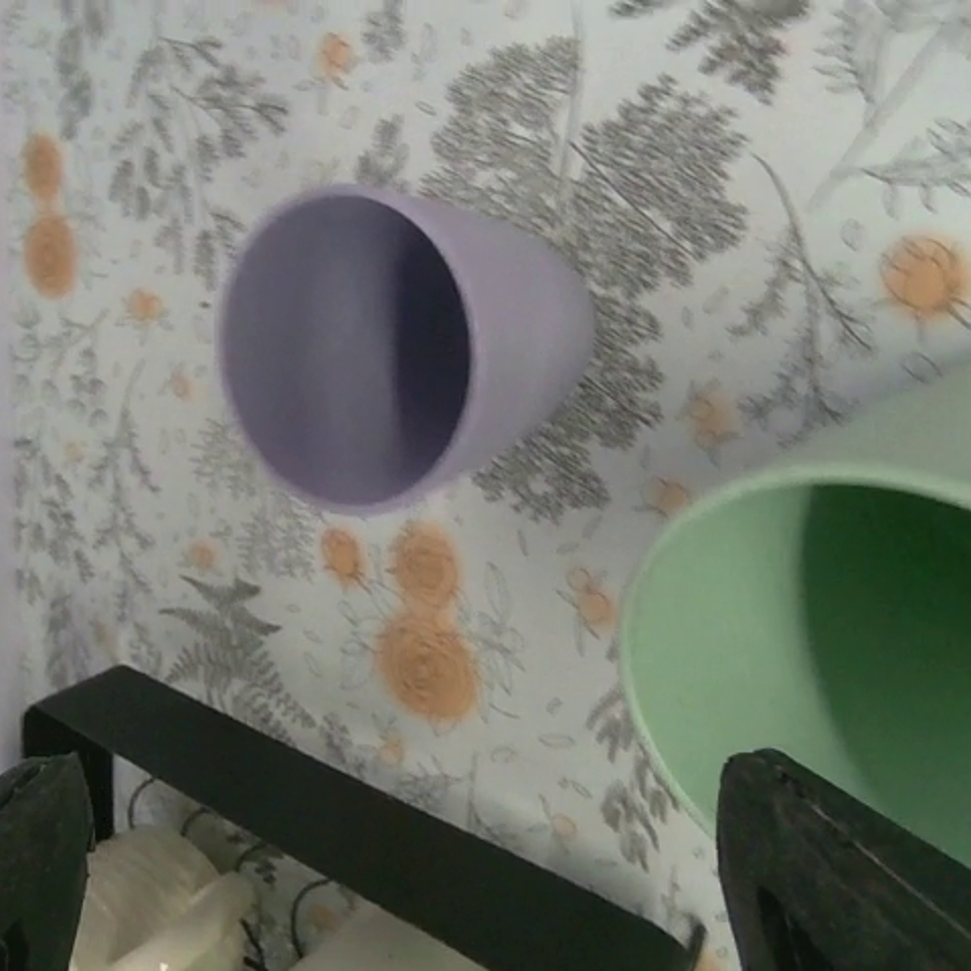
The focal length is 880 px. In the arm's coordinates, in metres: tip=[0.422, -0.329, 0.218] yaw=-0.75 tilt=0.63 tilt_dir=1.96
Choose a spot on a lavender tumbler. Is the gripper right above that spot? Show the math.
Lavender tumbler: at (405, 324)
Going straight down, the gripper lands at: (780, 486)
Gap right in the image ≈ -0.109 m
Gap up in the image ≈ 0.049 m
Image right, in the arm's axes = (cos(yaw), sin(yaw)) = (cos(-0.75), sin(-0.75)) = (0.732, -0.682)
Image up, in the arm's axes = (-sin(yaw), cos(yaw)) = (0.682, 0.732)
Move = gap right * image right + gap up * image up = -0.109 * (0.732, -0.682) + 0.049 * (0.682, 0.732) = (-0.046, 0.110) m
New position = tip + move = (0.422, -0.329) + (-0.046, 0.110) = (0.376, -0.219) m
Distance to move = sqrt((-0.046)^2 + 0.110^2) = 0.119 m
Lined up (within 0.02 m)? 0.119 >= 0.02, so no
